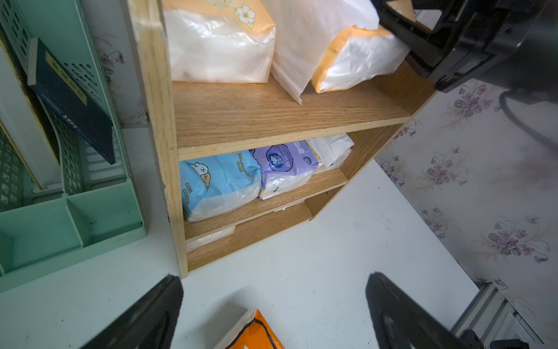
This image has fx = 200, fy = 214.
In image coordinates, the mint green file organizer at (68, 222) lies on the following side of the gripper: left.
The gripper backs away from the light blue pack at (219, 179) by moving to the right.
To get the purple-and-white pack at (287, 161) to the position of the mint green file organizer at (68, 222), move it in camera terms 36.2 centimetres to the left, 9.2 centimetres down and 3.6 centimetres forward.
